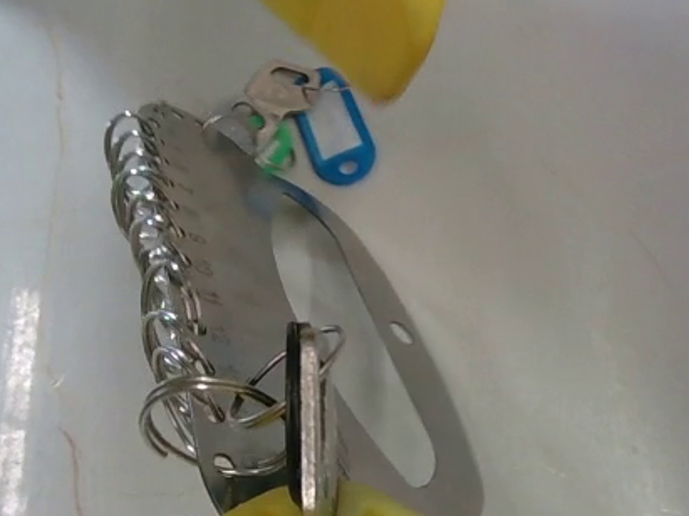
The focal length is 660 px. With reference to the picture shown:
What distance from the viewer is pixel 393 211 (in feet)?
0.73

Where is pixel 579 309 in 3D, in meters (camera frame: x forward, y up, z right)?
(0.212, -0.017, 0.074)

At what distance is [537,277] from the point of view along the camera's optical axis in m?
0.22

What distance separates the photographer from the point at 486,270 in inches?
8.48

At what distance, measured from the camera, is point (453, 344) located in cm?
20.4

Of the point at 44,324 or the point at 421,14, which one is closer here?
the point at 421,14

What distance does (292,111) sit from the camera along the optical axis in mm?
234

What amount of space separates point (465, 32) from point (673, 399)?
151 millimetres

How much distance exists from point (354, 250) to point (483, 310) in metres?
0.04

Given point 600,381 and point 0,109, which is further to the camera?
point 0,109

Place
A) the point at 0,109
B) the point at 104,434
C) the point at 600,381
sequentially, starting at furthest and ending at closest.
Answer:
the point at 0,109 → the point at 600,381 → the point at 104,434

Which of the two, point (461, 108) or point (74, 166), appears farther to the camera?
point (461, 108)

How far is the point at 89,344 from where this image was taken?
0.633 ft

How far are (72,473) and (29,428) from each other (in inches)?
0.74

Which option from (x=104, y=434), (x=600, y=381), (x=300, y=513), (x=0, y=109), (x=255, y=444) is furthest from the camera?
(x=0, y=109)

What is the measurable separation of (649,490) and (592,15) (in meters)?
0.18

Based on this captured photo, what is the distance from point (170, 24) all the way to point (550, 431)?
0.20 metres

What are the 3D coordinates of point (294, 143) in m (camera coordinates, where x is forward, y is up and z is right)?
(0.230, 0.040, -0.018)

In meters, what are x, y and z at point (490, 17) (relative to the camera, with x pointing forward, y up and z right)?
(0.263, 0.093, 0.056)

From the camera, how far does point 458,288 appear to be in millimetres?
212

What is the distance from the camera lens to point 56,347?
19.2 cm

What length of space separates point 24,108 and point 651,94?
0.23m

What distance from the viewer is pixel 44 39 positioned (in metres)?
0.24
